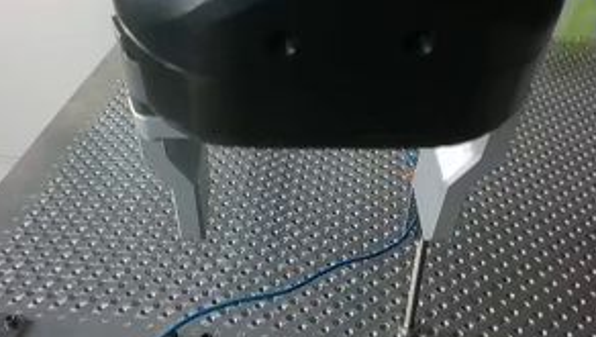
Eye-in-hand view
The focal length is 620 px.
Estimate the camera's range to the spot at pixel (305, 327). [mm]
Its depth is about 528 millimeters.
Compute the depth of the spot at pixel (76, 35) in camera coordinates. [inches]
Around 64.1 inches.
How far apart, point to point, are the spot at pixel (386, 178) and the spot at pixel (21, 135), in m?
Around 1.487 meters.
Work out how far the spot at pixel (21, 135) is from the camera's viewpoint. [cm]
Estimated at 185.4 centimeters.
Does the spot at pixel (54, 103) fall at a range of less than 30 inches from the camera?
No
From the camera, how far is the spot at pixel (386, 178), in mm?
That's 706 millimeters.
